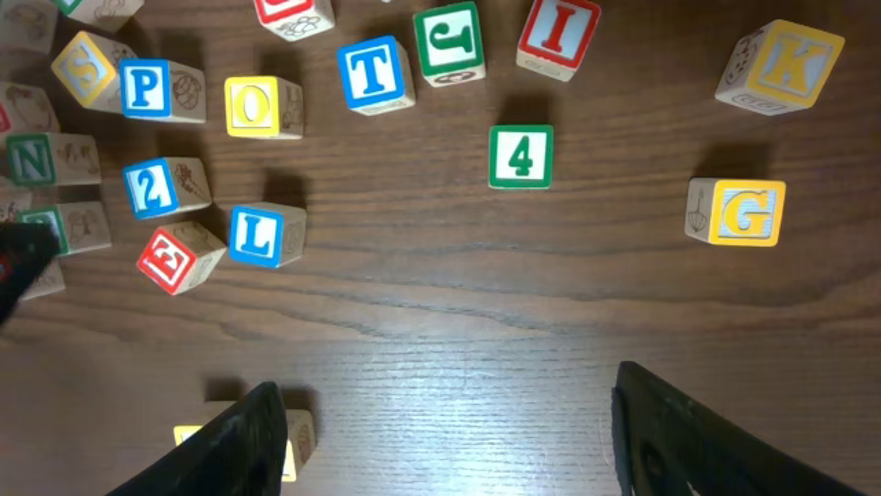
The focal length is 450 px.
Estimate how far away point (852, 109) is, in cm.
21.7
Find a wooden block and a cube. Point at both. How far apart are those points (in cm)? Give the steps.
Wooden block: pixel (560, 22), depth ≈ 20.2 cm
Cube: pixel (785, 57), depth ≈ 19.1 cm
Offset in the image plane ≈ 9.6 cm
Depth offset = 20.2 - 19.1 = 1.1 cm
Total distance = √(offset in the image plane² + depth offset²) = √(9.6² + 1.1²) = 9.7 cm
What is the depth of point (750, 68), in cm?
19.4
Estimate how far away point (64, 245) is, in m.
0.264
